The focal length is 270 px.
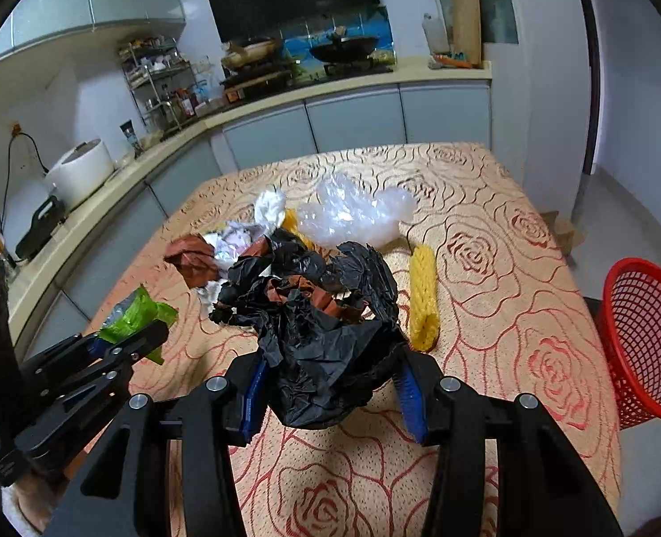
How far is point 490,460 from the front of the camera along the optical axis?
0.389ft

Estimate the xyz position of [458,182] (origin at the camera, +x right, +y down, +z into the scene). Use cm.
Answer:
(18.1, -12.2, 34.5)

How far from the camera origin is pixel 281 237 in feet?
0.847

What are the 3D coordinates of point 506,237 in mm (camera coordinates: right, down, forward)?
(190, -34, 251)

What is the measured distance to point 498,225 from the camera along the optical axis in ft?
0.875

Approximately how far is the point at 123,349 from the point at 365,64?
132.7 cm

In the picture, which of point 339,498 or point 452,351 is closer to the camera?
point 339,498

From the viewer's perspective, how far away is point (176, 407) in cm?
6.8

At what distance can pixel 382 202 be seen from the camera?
248 mm

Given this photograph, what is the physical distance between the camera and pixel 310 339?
0.316 feet

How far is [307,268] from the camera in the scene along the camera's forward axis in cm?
24.4

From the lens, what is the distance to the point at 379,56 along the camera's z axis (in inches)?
44.31

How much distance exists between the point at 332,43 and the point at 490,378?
1.148 metres

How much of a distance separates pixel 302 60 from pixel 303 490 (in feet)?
5.425

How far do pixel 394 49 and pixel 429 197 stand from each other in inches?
52.70

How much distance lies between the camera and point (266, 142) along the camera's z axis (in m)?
1.012

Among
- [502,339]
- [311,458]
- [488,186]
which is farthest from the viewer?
[488,186]

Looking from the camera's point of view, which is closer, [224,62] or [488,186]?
[488,186]

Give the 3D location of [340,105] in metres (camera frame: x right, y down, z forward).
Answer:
(0.037, -0.609, 0.893)

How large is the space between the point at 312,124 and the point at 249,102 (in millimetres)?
289

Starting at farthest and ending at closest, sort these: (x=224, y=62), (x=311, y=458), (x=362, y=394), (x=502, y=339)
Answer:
(x=224, y=62) > (x=502, y=339) > (x=311, y=458) > (x=362, y=394)

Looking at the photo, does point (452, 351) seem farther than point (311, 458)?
Yes

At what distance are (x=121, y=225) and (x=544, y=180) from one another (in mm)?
1368
